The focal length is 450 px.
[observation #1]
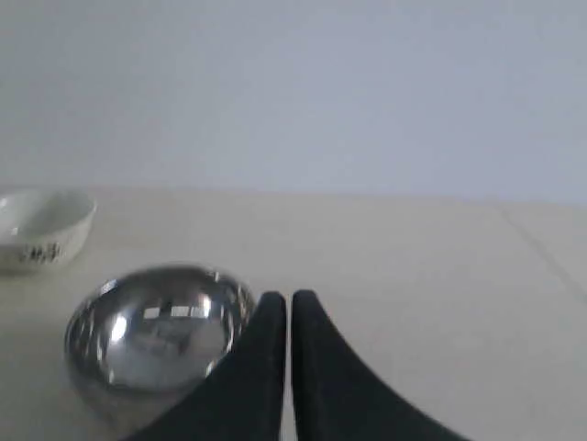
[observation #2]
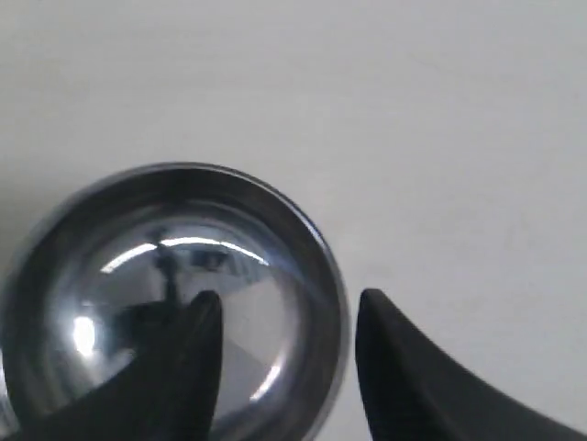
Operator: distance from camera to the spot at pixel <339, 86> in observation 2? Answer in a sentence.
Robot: The spot at pixel <339, 86> in observation 2 lies at roughly 24.8 centimetres from the camera.
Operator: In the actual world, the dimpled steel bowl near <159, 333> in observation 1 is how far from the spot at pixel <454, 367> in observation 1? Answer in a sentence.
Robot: A string stretched from the dimpled steel bowl near <159, 333> in observation 1 to the spot at pixel <454, 367> in observation 1 would measure 25.5 centimetres.
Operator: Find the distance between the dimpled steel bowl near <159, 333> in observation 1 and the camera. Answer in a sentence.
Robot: The dimpled steel bowl near <159, 333> in observation 1 has a depth from the camera of 36.4 centimetres.
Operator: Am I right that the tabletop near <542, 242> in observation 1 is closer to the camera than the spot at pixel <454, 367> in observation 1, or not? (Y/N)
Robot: N
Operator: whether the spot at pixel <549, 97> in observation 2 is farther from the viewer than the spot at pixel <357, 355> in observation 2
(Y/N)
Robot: Y
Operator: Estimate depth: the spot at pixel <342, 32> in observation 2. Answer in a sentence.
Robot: The estimated depth of the spot at pixel <342, 32> in observation 2 from the camera is 25.1 centimetres.
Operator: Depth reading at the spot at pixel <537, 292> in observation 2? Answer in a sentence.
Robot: The camera is separated from the spot at pixel <537, 292> in observation 2 by 24.3 centimetres.
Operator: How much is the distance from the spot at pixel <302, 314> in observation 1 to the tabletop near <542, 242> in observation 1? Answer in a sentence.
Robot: A straight line from the spot at pixel <302, 314> in observation 1 to the tabletop near <542, 242> in observation 1 would be 61.6 centimetres long.
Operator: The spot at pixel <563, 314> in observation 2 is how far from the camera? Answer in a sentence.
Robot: The z-distance from the camera to the spot at pixel <563, 314> in observation 2 is 24.3 centimetres.
